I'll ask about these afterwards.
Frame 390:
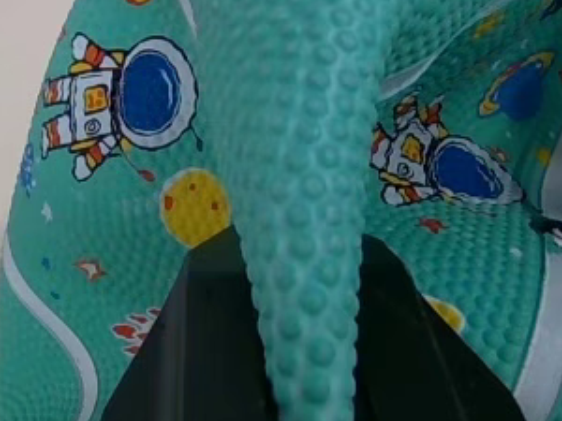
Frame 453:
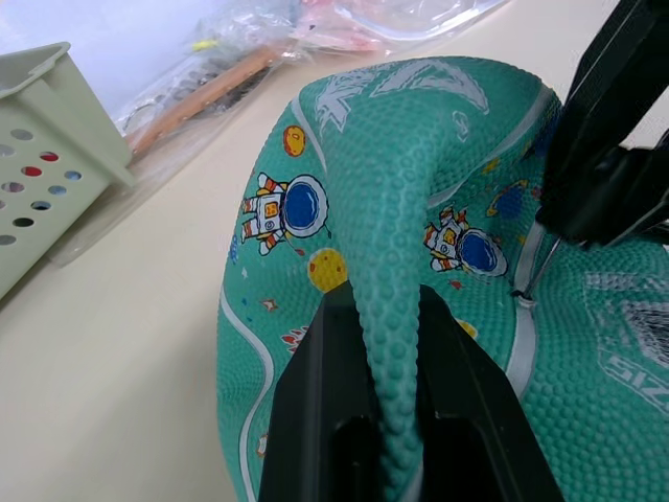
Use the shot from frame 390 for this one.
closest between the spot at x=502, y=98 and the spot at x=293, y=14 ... spot at x=293, y=14
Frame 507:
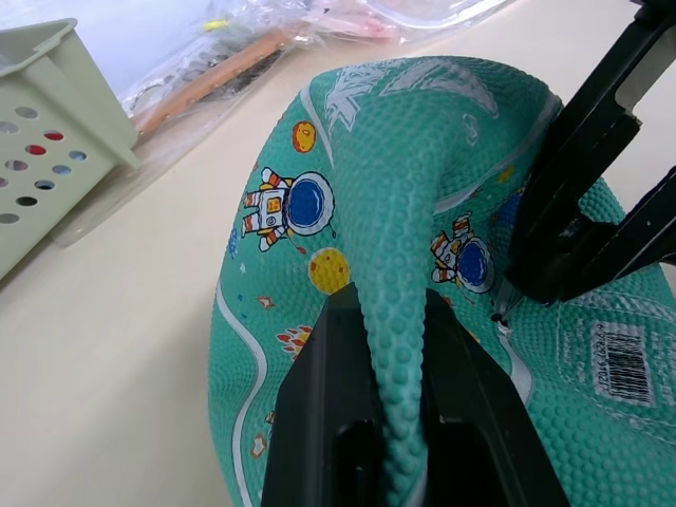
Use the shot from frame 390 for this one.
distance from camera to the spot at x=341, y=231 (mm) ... 62
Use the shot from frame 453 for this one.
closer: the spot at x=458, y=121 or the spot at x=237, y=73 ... spot at x=458, y=121
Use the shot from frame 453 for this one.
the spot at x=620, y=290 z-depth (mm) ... 120
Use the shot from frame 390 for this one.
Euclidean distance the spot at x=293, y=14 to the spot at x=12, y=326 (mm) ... 94
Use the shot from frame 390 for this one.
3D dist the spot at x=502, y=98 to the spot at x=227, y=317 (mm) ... 90
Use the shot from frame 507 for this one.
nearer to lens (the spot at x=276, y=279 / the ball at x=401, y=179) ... ball at x=401, y=179
